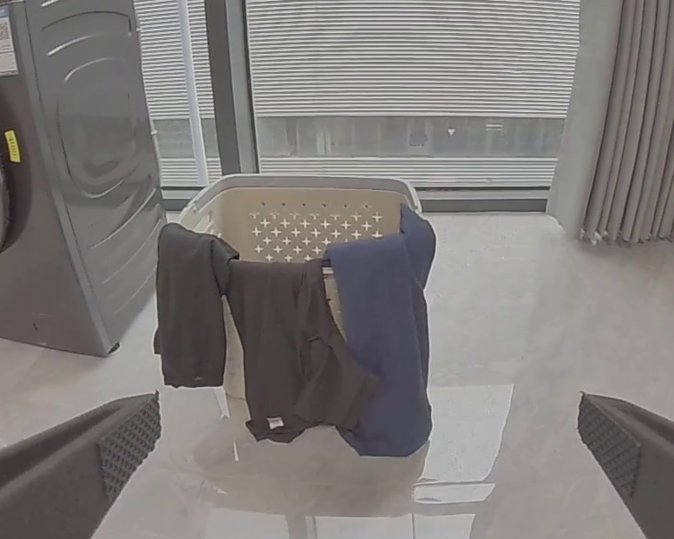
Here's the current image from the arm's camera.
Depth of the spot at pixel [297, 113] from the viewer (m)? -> approx. 1.360 m
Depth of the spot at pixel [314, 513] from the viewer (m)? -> approx. 0.650 m
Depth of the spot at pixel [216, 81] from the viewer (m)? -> approx. 1.166 m
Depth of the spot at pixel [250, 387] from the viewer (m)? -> approx. 0.736 m
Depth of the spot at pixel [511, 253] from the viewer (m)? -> approx. 1.193 m
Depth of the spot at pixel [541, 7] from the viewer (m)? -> approx. 1.099 m
